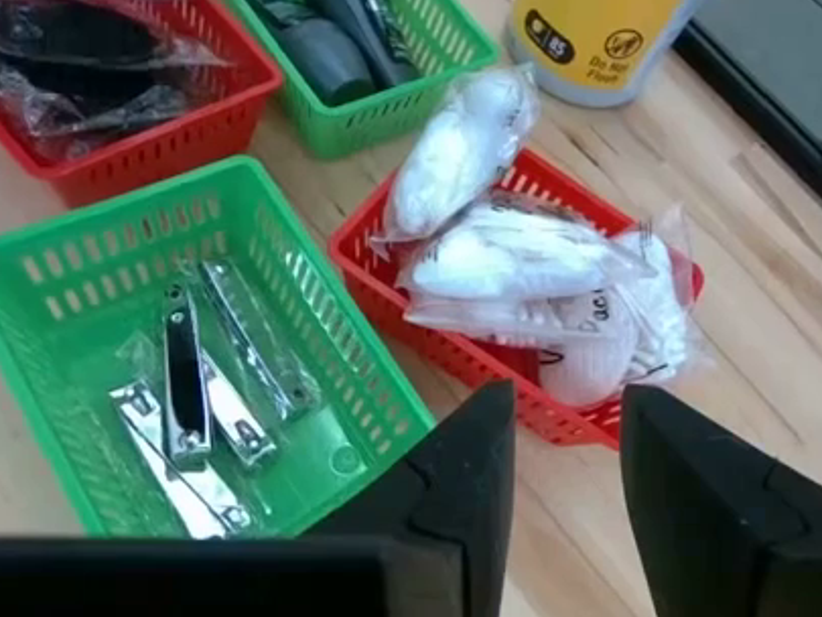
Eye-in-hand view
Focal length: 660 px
Q1. Along the approach axis only, how far from the fingertips to the green basket at (61,281)? Give it in centimeters. Tell me briefly.
A1. About 14.9 centimeters along the axis.

Q2. Along the approach axis only, how far from the fingertips to the red basket at (106,169)? Give it in centimeters. Tell me briefly.
A2. About 17.3 centimeters along the axis.

Q3. What translation, sideways and vertical only, points the jaws at the red basket at (106,169)? Give it in centimeters. Answer in a sentence.
A3. It needs 17.4 centimeters to the left and 0.8 centimeters up.

Q4. Sideways, where's the green basket at (61,281) compared to the fingertips? Give it in centimeters. Tell me briefly.
A4. 18.7 centimeters to the left, approximately.

